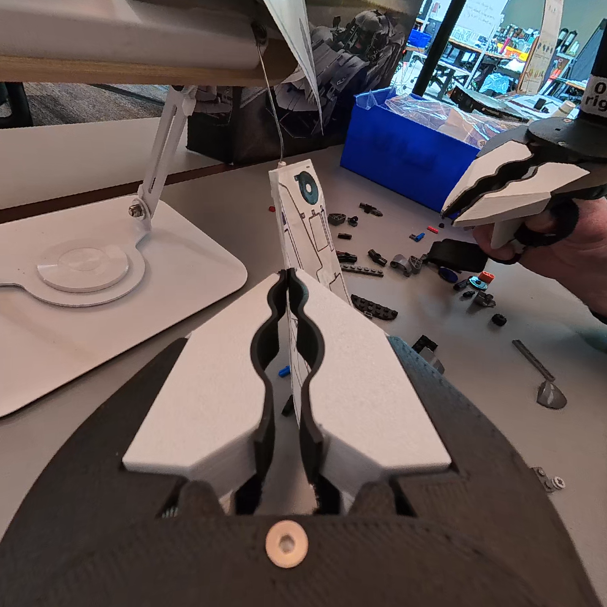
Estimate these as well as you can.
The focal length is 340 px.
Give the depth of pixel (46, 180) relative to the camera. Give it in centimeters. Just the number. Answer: 33.3
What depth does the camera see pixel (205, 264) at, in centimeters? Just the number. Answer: 30.7
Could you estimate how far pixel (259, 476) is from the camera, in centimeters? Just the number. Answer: 18.9
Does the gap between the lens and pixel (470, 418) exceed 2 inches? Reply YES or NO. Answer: YES.
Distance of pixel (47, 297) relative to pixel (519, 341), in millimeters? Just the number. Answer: 424
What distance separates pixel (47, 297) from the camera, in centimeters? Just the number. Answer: 22.9
